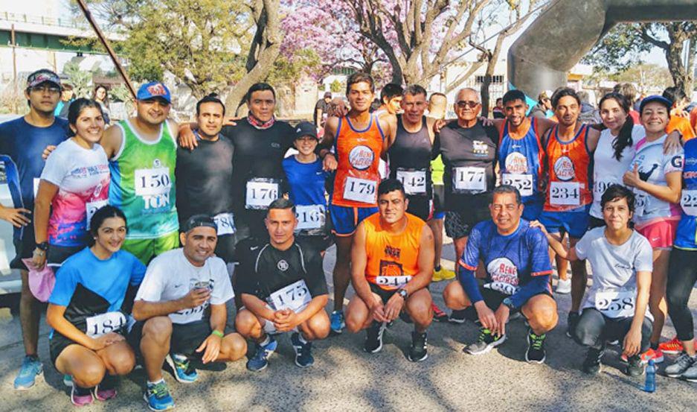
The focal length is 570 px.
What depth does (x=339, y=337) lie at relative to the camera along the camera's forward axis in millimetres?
4488

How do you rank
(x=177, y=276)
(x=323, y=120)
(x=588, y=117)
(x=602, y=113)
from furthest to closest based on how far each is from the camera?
(x=323, y=120) > (x=588, y=117) > (x=602, y=113) > (x=177, y=276)

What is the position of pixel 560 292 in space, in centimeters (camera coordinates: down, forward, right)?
(84, 554, 206)

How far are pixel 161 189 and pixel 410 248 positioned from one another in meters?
1.81

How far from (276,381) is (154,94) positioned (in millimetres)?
2093

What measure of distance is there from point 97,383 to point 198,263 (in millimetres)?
915

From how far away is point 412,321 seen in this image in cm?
409

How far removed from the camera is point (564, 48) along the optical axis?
8.76m

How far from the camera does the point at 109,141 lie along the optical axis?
3.82 metres

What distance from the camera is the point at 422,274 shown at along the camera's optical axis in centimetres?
413

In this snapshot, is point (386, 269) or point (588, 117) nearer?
point (386, 269)

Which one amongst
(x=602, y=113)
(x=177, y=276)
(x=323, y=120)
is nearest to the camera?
(x=177, y=276)

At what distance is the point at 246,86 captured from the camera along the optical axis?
7281 millimetres

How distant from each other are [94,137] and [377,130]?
217 cm

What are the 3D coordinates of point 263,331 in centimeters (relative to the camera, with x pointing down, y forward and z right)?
(88, 399, -59)

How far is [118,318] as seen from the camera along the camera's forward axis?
3.60m

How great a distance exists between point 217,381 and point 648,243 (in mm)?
2960

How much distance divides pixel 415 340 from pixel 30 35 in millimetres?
58306

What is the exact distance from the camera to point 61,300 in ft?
11.1

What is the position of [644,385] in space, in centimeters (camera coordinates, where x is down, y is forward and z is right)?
(113, 359, 186)

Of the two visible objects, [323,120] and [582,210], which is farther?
[323,120]

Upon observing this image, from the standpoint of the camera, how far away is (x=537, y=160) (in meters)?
4.72
